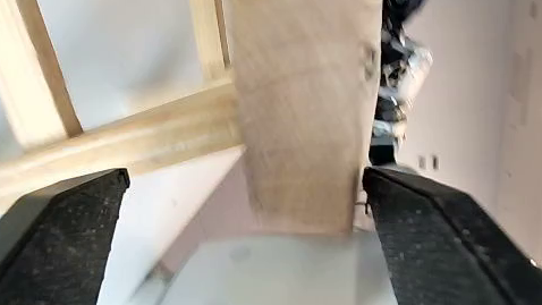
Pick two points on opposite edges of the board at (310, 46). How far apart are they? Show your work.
Physical span ≈ 3.4 cm
Edge pixels: (233, 46), (378, 46)
Span in the image = 378 - 233 = 145 px
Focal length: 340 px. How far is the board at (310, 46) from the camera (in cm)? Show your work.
Depth = focal length * physical span / span in the image = 340 * 3.4 / 145 = 8.0 cm
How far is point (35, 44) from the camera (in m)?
0.125
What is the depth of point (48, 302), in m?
0.063
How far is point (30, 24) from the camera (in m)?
0.124
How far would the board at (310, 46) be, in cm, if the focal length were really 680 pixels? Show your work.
Depth = focal length * physical span / span in the image = 680 * 3.4 / 145 = 15.9 cm
